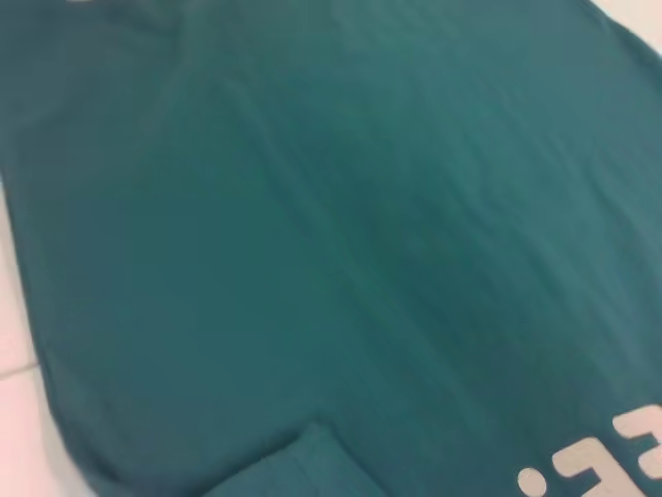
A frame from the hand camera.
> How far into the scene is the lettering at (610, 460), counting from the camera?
302 millimetres
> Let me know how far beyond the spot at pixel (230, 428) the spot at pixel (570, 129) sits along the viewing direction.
176 millimetres
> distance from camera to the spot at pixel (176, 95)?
451 millimetres
